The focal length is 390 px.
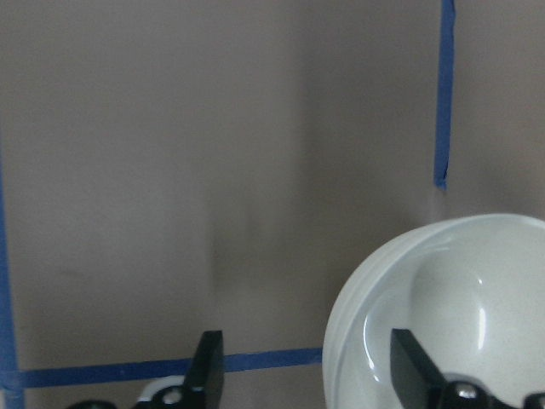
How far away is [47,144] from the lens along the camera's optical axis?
0.197 metres

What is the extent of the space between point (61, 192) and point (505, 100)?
10.29 inches

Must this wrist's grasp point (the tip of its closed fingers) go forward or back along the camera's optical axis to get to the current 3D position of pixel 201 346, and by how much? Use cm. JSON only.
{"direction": "back", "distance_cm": 2.1}

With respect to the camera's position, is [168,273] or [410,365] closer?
[410,365]

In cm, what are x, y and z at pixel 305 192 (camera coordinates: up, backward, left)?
(0.7, -22.5, -1.7)

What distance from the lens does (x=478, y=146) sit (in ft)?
0.797

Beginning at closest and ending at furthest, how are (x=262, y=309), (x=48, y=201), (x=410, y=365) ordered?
(x=410, y=365)
(x=48, y=201)
(x=262, y=309)

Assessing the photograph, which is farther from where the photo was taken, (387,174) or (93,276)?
(387,174)

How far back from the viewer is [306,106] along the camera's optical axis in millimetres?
220

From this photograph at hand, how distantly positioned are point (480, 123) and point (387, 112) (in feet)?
0.203

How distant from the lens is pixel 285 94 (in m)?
0.218

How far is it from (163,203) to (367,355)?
147 mm

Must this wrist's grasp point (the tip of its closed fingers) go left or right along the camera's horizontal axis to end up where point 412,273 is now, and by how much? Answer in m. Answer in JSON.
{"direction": "right", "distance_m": 0.071}

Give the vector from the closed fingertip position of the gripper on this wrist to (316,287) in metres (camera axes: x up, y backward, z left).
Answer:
(0.010, -0.071, -0.012)

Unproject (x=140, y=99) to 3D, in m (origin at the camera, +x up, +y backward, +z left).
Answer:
(0.055, -0.203, 0.069)

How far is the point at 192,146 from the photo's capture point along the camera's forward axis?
0.210 meters

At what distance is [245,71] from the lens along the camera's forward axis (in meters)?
0.212

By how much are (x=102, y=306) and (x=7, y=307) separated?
0.046 meters

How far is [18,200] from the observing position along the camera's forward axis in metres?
0.197

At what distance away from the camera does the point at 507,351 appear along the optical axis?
0.236m

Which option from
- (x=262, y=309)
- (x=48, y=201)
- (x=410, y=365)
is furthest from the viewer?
(x=262, y=309)

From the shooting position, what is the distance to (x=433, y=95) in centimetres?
23.4

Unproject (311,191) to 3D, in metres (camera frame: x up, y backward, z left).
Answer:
(0.008, -0.225, -0.021)

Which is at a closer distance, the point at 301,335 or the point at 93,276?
the point at 93,276

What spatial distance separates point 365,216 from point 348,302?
67 millimetres

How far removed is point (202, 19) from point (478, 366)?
26.0cm

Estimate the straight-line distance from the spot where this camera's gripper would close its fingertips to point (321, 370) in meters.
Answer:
0.088
